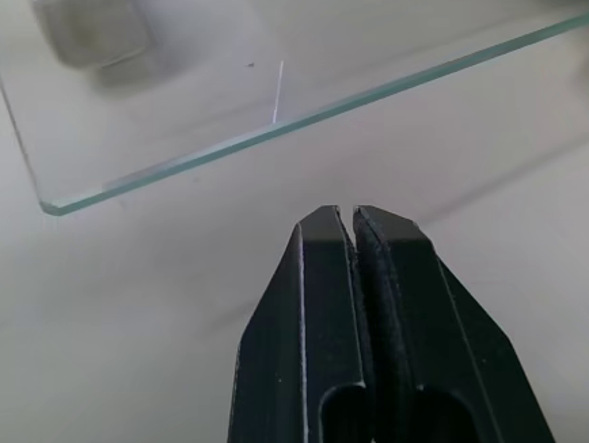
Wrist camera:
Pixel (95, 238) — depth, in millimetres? Pixel (95, 238) sits about 119 mm away.
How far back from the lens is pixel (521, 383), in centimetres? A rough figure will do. Around 6 cm.
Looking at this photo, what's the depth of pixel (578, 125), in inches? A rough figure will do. 6 in from the camera.
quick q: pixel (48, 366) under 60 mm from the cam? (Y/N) N
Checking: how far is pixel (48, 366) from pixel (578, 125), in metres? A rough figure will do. It's about 0.15 m.
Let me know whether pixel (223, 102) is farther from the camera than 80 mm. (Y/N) Y
